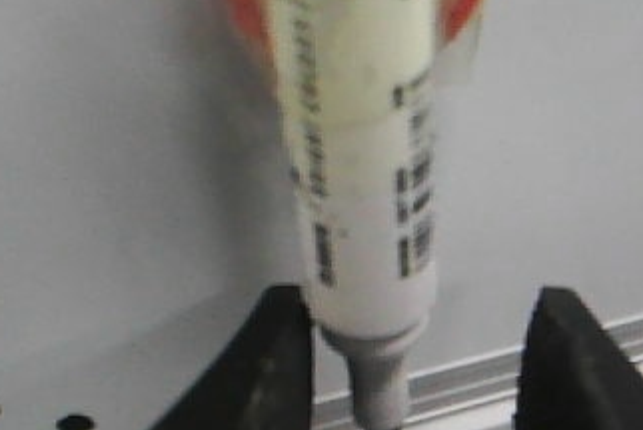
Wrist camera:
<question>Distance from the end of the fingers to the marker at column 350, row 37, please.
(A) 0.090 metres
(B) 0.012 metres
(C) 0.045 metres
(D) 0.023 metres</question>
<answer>(C)</answer>
